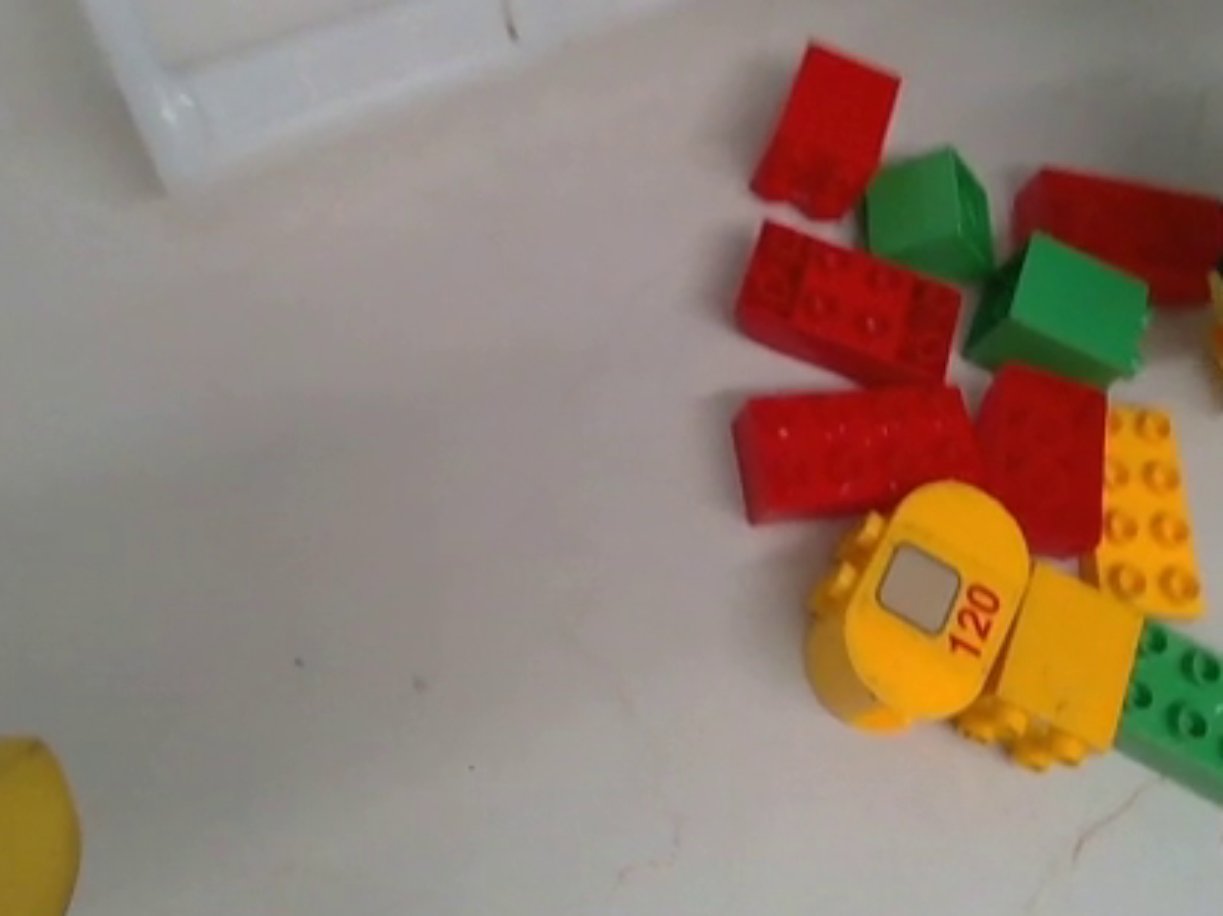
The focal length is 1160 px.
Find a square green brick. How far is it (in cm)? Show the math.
Location: (1062, 313)
Endpoints: (989, 288), (1138, 360)
Size in pixels = √((1138 − 989)² + (360 − 288)²) = 165 px
Physical size ≈ 4.7 cm
Depth = focal length × physical size / size in pixels = 1160 × 4.7 / 165 = 33.0 cm
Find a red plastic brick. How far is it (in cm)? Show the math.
Location: (820, 160)
Endpoints: (799, 211), (861, 61)
Size in pixels = √((861 − 799)² + (211 − 61)²) = 162 px
Physical size ≈ 4.9 cm
Depth = focal length × physical size / size in pixels = 1160 × 4.9 / 162 = 35.1 cm
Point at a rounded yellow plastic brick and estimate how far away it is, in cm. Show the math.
Location: (917, 599)
Endpoints: (857, 724), (974, 490)
Size in pixels = √((974 − 857)² + (724 − 490)²) = 262 px
Physical size ≈ 6.7 cm
Depth = focal length × physical size / size in pixels = 1160 × 6.7 / 262 = 29.7 cm
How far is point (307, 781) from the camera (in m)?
0.274
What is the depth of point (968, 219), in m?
0.346
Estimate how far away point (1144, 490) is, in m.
0.337
